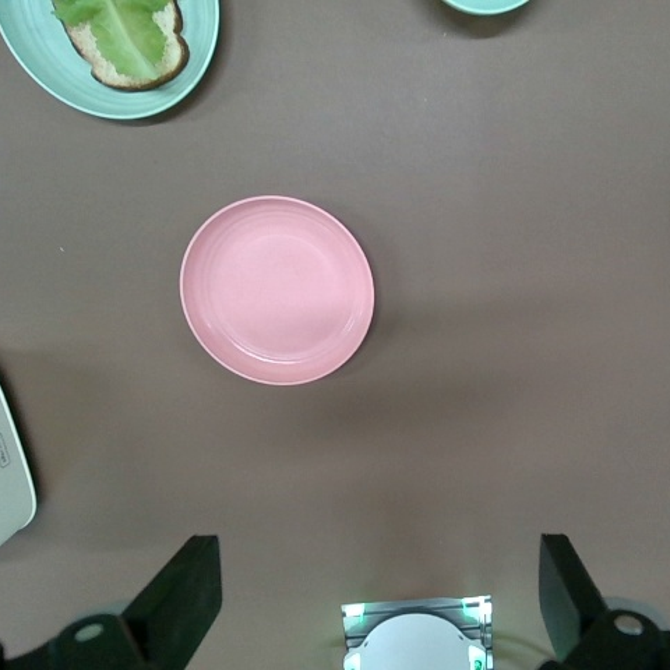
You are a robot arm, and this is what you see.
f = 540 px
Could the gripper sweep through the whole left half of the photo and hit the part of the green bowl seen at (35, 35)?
Yes.

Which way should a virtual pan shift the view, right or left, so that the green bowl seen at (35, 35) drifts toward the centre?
Left.

